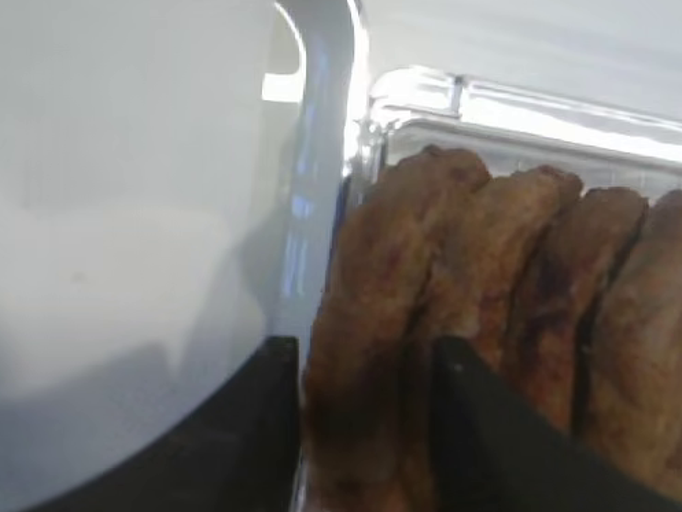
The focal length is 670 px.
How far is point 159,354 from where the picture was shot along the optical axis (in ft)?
0.587

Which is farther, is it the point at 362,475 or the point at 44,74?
the point at 44,74

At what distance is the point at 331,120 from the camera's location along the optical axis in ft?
0.590

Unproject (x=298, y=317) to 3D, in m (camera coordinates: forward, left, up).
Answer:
(0.185, 0.012, -0.017)

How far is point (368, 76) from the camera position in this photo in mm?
184

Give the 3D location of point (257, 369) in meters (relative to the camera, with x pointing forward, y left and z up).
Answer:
(0.102, 0.013, -0.017)

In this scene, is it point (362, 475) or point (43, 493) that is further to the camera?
point (43, 493)

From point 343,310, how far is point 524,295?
0.044 m

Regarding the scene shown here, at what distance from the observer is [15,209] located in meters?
0.169

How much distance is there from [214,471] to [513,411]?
0.131 feet

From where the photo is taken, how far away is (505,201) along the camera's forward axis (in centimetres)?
13.8

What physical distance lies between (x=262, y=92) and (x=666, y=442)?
12.9 cm

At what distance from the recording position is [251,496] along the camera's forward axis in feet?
0.260

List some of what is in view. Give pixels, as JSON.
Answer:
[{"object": "clear bin", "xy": [574, 114]}]

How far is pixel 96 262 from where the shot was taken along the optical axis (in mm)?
174

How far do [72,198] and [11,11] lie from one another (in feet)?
0.152

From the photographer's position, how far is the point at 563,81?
0.201 metres

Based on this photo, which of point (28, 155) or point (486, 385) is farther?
point (28, 155)
